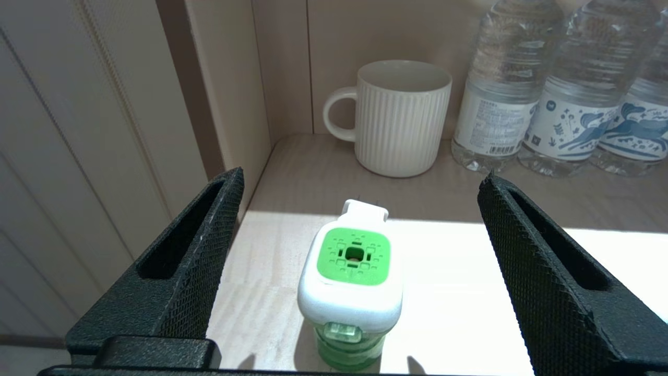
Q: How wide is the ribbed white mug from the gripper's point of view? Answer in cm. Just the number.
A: 12.3
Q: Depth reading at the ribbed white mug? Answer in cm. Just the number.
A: 32.2
